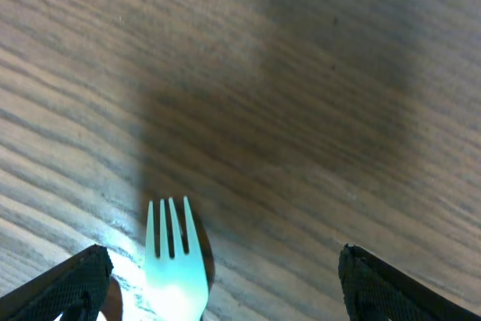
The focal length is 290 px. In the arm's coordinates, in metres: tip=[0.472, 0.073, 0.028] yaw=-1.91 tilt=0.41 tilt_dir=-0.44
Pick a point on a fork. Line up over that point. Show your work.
Fork: at (176, 280)
Spot straight below the gripper: (215, 229)
Offset right in the image: about -0.016 m
Offset up in the image: about -0.018 m
Image right, in the arm's axes = (cos(yaw), sin(yaw)) = (cos(-1.91), sin(-1.91)) = (-0.333, -0.943)
Image up, in the arm's axes = (-sin(yaw), cos(yaw)) = (0.943, -0.333)
Move = offset right * image right + offset up * image up = -0.016 * (-0.333, -0.943) + (-0.018) * (0.943, -0.333) = (-0.012, 0.021) m
New position = tip + move = (0.472, 0.073) + (-0.012, 0.021) = (0.460, 0.094) m
Distance to move = sqrt((-0.012)^2 + 0.021^2) = 0.024 m
Lined up before the move (within 0.02 m)? 0.024 >= 0.02, so no
